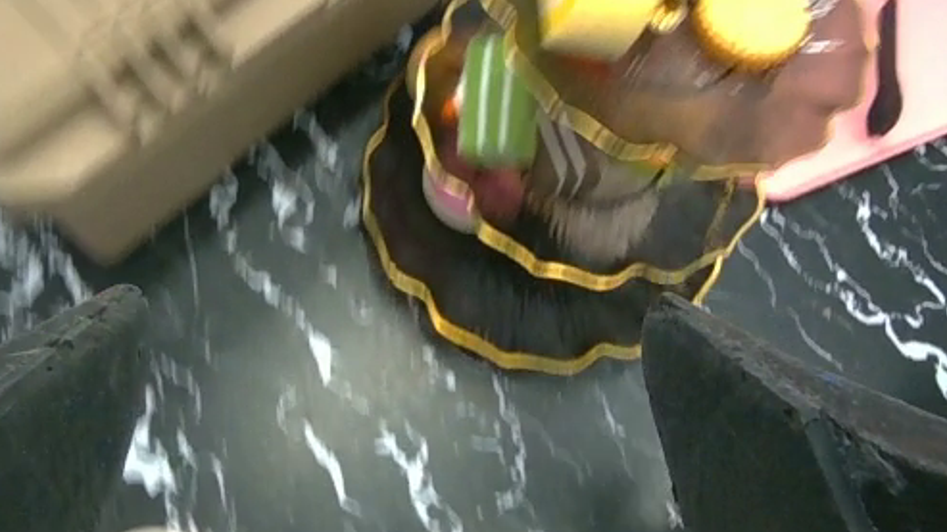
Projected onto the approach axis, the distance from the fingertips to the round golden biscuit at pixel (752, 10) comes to 8 inches.
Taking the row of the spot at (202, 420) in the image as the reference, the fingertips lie above it.
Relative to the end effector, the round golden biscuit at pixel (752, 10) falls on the right.
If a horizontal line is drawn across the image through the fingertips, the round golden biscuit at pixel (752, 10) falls above it.
